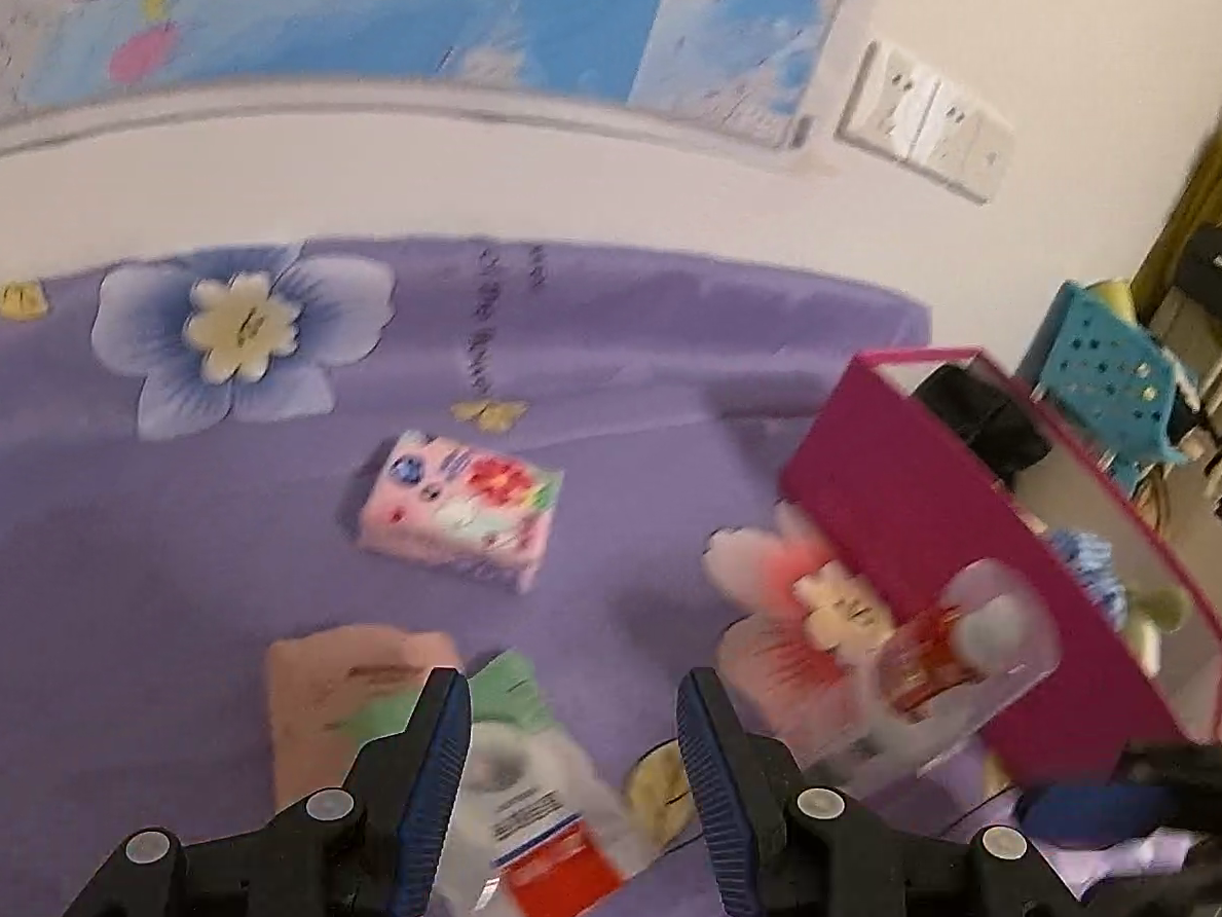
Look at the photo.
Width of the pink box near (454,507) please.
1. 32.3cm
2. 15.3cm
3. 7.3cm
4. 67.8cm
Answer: 3
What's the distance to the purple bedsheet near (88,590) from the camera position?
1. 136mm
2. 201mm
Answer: 2
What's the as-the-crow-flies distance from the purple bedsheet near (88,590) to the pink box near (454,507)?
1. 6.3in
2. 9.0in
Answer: 1
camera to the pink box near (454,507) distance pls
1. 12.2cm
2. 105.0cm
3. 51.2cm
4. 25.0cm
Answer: 4
